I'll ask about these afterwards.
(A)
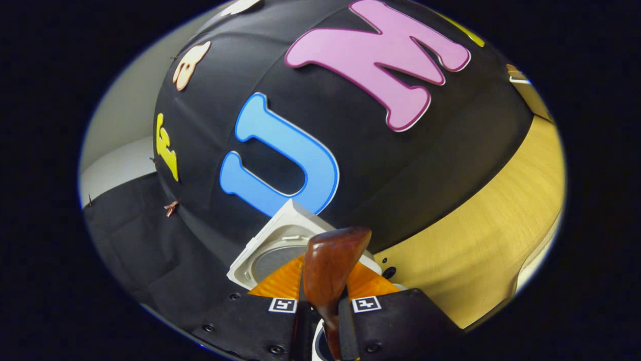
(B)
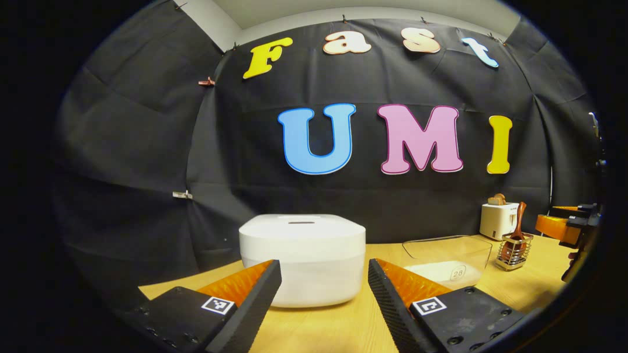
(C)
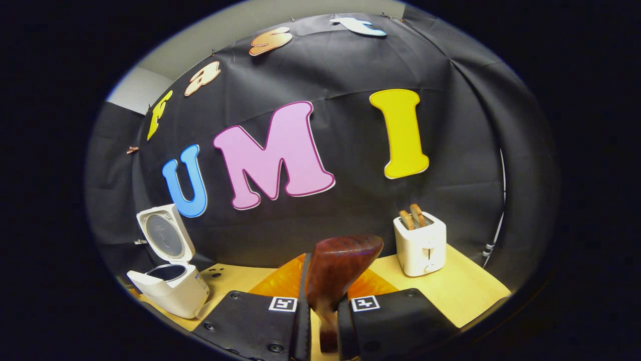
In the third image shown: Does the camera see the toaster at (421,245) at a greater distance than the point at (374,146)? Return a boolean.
False
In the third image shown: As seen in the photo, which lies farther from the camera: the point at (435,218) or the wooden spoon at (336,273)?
The point at (435,218).
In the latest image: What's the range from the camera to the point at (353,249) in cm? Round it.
6 cm.
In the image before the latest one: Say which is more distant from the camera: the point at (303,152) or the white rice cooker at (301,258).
The point at (303,152).
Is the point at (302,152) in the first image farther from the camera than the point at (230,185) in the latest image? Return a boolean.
False
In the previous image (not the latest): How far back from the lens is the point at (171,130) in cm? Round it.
70 cm.
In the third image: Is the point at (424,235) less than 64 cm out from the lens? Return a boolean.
True
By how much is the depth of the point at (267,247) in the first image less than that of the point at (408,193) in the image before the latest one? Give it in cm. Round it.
50 cm.
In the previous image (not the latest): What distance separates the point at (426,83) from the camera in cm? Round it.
61 cm.
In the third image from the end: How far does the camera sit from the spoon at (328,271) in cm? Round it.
7 cm.
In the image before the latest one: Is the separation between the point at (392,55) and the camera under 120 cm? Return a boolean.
True
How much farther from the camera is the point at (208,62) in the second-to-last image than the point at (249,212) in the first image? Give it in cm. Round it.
46 cm.
